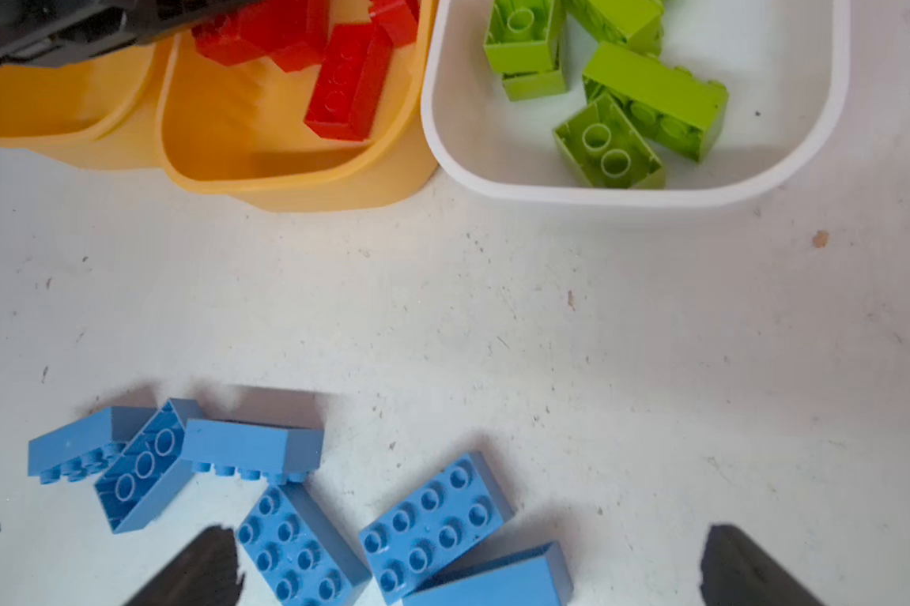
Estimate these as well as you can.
- After a vertical cut through the gripper's center, which piece, right or left, should I keep to get rid of the red lego seen at (348, 88)?
= right
- If fog creeps into the image from the top edge, which of the red lego seen at (348, 88) or the blue brick seen at (458, 509) is swallowed first?
= the red lego
